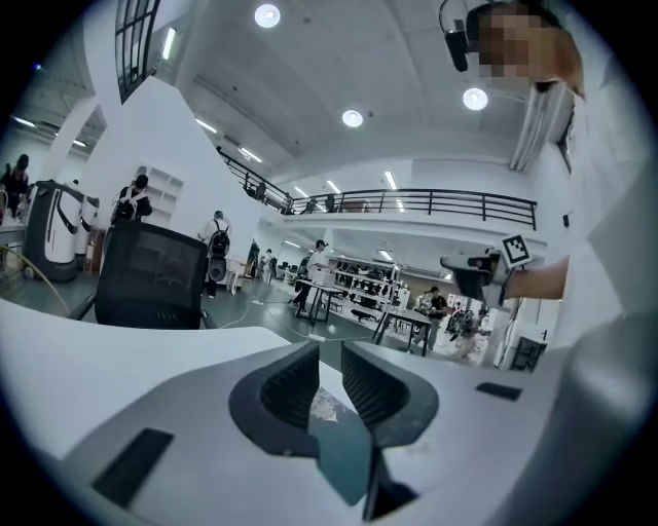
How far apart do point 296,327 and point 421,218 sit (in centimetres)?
348.4

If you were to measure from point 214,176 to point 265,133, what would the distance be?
4682mm

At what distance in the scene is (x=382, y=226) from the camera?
12.461 feet

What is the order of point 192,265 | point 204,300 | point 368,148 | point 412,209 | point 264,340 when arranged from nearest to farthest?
point 264,340, point 192,265, point 204,300, point 412,209, point 368,148

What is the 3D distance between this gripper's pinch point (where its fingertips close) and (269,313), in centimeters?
299.8

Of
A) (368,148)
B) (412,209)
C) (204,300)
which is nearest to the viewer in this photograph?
(204,300)

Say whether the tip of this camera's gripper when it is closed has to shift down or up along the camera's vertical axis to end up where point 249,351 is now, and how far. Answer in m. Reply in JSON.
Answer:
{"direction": "down", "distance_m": 0.183}

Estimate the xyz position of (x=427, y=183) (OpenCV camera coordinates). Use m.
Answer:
(2.736, -2.284, 3.694)

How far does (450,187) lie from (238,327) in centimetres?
553.9

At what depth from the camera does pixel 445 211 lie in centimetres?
316.7

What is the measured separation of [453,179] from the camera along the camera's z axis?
10.659 ft

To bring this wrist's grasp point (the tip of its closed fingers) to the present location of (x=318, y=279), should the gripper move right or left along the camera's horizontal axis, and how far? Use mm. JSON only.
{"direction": "left", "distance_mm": 252}

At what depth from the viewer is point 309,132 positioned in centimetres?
503.0

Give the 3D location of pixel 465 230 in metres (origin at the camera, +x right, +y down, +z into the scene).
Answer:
(2.892, -0.710, 2.679)

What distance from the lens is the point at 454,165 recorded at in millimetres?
3226

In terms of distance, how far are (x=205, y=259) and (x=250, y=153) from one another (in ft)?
29.25

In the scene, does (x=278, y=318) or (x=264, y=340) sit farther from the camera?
(x=278, y=318)

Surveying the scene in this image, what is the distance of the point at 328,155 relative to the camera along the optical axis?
18.370ft

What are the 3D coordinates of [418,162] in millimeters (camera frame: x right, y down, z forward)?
(2691, -3087, 3862)

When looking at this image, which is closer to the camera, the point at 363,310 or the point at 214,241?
the point at 214,241

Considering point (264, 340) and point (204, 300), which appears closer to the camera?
point (264, 340)

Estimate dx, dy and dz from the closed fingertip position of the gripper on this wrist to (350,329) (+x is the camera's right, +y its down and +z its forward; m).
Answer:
(0.411, 1.387, 3.099)

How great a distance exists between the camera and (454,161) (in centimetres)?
322.3

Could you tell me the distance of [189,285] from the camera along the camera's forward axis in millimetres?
561

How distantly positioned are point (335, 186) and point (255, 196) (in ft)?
13.98

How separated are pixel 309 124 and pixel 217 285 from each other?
20.551 ft

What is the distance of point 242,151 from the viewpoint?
20.599ft
